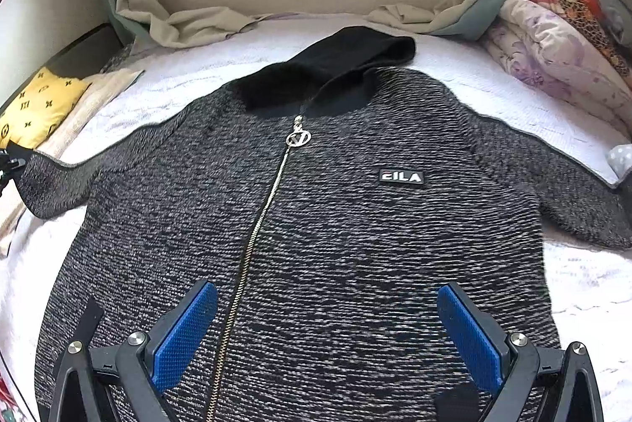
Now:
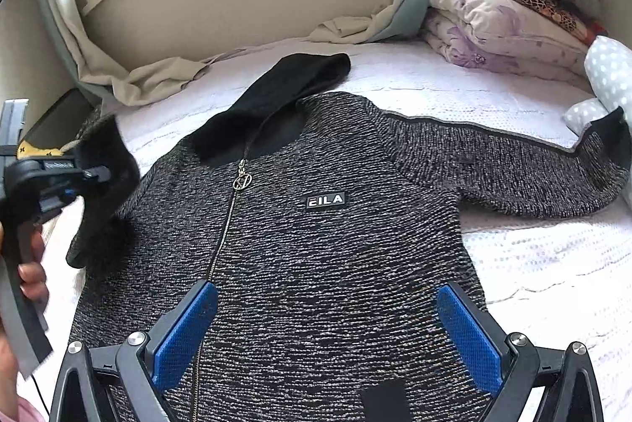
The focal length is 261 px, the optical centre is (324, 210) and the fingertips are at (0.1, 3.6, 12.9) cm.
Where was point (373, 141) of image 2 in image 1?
[453, 128]
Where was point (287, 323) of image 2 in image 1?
[355, 309]
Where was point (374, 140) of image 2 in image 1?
[454, 127]
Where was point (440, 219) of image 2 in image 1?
[524, 220]
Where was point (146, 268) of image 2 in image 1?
[165, 217]
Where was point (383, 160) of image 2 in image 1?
[462, 149]
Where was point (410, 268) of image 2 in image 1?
[496, 265]
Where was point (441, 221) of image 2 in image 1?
[526, 223]
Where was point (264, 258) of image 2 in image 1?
[327, 228]
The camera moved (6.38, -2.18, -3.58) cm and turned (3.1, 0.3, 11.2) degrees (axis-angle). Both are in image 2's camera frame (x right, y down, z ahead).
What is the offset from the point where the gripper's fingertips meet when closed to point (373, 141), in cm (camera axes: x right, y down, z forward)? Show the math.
In image 1: (453, 128)
Lens distortion: too large to triangulate
Depth ≈ 29.1 cm
Right of the camera ≈ 5.7 cm
Down from the camera ≈ -7.9 cm
Offset = (right, down, depth) − fingertips = (5.7, -7.9, 29.1) − (0.1, 3.6, 12.9) = (5.6, -11.5, 16.2) cm
Between the fingers? no
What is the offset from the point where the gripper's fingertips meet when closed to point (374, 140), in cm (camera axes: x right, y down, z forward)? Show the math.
In image 1: (454, 127)
Lens distortion: too large to triangulate
Depth ≈ 29.2 cm
Right of the camera ≈ 5.8 cm
Down from the camera ≈ -8.1 cm
Offset = (right, down, depth) − fingertips = (5.8, -8.1, 29.2) − (0.1, 3.6, 12.9) = (5.7, -11.7, 16.3) cm
Between the fingers? no
